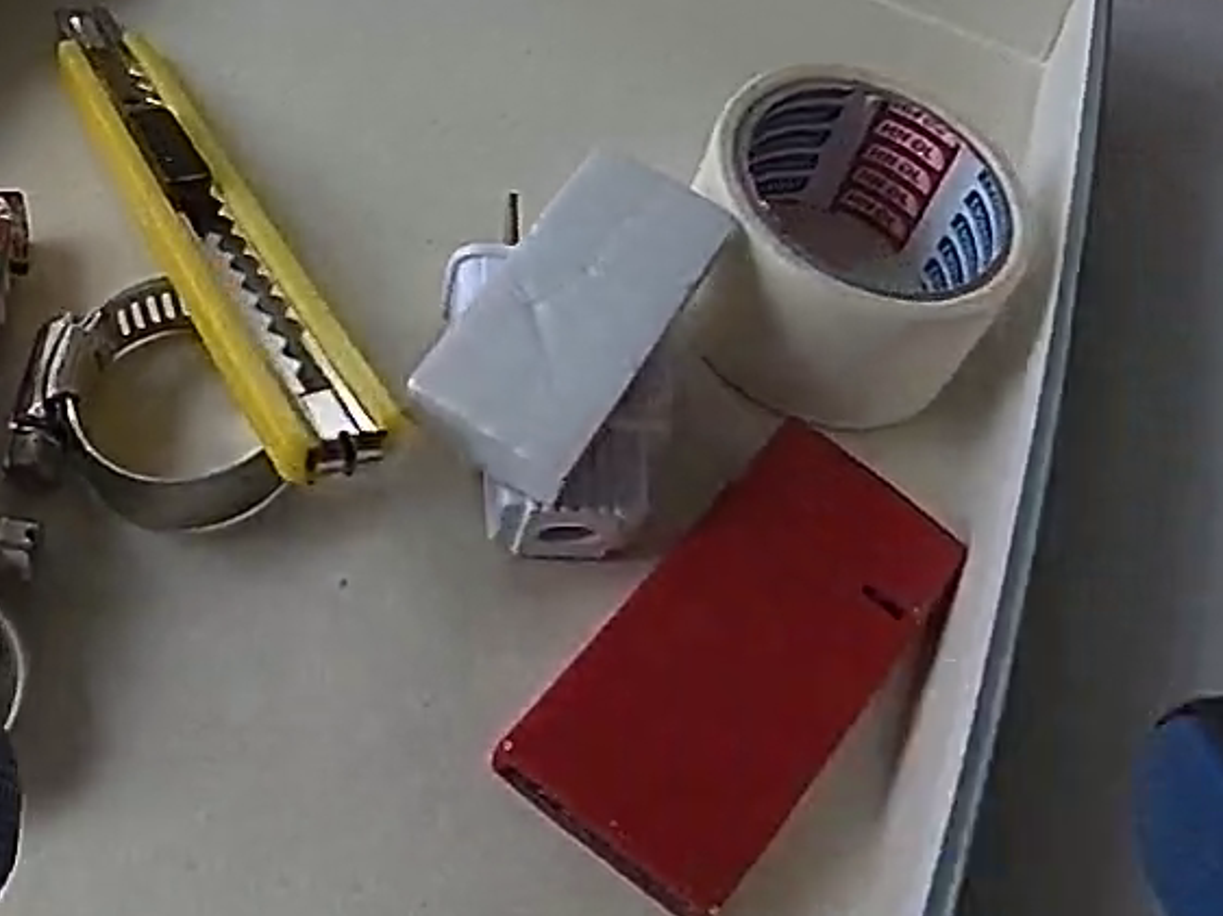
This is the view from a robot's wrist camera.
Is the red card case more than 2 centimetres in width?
Yes.
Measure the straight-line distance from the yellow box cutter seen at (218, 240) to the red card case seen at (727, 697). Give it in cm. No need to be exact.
9 centimetres.
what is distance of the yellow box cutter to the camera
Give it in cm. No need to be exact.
18 centimetres.
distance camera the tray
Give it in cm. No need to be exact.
19 centimetres.
